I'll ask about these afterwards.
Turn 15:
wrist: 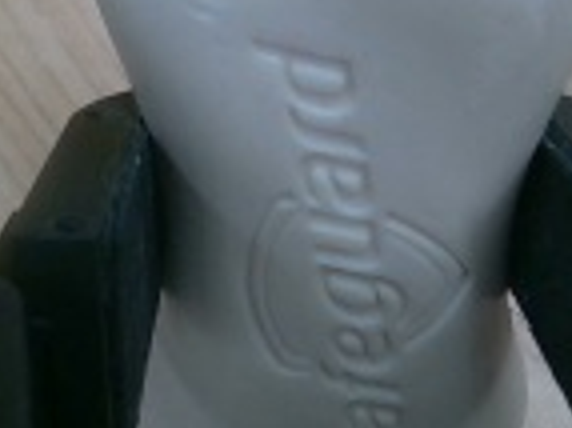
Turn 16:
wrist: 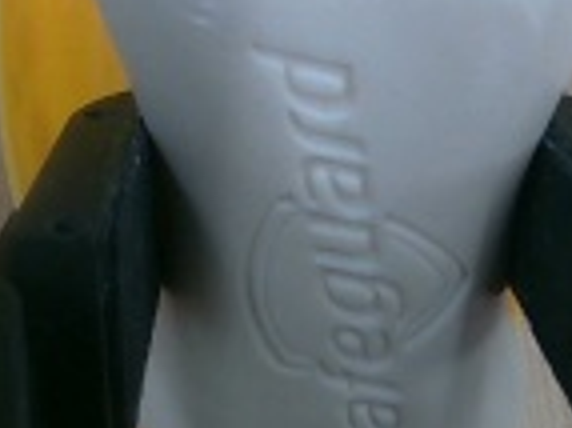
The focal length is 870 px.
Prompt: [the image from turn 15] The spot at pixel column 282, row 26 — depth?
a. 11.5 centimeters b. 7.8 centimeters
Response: b. 7.8 centimeters

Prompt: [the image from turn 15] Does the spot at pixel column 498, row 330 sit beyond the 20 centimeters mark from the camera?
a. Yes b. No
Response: b. No

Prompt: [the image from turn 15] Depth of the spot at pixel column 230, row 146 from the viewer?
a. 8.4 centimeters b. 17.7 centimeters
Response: a. 8.4 centimeters

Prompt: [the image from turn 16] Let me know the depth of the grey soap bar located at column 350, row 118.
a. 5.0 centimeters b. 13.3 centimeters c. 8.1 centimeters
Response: c. 8.1 centimeters

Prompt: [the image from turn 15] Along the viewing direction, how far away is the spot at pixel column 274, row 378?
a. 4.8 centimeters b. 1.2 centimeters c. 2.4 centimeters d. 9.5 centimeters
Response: d. 9.5 centimeters

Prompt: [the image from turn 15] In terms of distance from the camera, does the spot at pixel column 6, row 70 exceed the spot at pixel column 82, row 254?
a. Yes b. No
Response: a. Yes

